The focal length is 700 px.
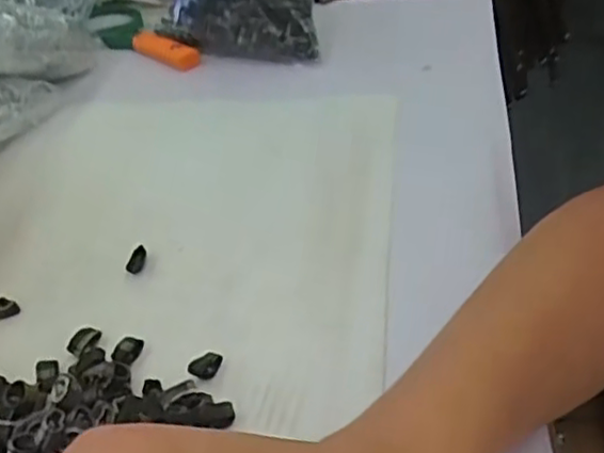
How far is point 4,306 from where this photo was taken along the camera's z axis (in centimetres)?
42.3

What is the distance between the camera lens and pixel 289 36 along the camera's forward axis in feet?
2.116

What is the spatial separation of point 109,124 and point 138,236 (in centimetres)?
17.2

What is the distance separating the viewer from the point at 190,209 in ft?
1.537

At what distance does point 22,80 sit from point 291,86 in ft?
0.760

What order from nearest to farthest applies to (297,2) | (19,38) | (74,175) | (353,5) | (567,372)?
(567,372), (74,175), (19,38), (297,2), (353,5)

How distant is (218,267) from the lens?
42.9 cm

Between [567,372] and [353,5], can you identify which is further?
[353,5]

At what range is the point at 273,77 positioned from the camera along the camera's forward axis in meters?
0.651

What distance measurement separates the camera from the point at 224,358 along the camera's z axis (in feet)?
1.231

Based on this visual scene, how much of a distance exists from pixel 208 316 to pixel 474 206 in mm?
470

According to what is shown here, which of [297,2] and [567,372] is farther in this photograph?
[297,2]

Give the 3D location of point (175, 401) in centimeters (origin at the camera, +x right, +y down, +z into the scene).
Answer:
(-6.2, 8.6, 34.2)

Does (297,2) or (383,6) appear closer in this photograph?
(297,2)

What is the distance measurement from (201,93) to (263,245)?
0.220 metres

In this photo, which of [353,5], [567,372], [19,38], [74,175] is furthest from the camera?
[353,5]

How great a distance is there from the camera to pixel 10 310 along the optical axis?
425mm

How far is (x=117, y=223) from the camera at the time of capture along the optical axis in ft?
1.538

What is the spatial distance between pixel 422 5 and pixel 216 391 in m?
0.516

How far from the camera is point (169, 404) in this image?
0.342m

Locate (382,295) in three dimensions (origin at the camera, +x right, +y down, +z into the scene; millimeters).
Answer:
(46, 39, 394)

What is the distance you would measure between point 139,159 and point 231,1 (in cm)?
20.7

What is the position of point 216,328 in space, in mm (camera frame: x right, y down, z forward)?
(-48, 57, 390)
